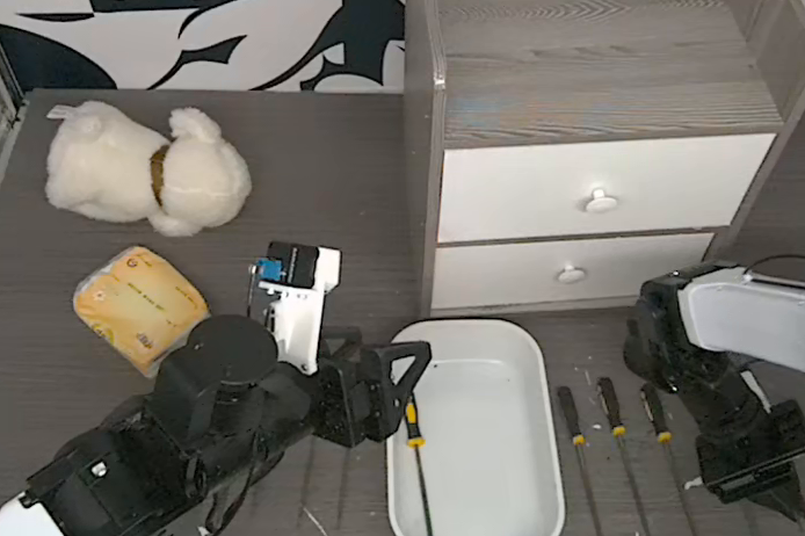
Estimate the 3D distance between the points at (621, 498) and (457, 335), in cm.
22.8
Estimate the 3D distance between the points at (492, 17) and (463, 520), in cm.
49.1
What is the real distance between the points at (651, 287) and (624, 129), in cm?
13.8
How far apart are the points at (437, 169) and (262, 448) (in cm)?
29.6
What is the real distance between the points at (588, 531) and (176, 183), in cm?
58.6
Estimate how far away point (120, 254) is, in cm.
101.1
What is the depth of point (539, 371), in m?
0.895
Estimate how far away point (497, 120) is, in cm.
77.1
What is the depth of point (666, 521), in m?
0.869
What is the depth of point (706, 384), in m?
0.749
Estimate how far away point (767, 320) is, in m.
0.630
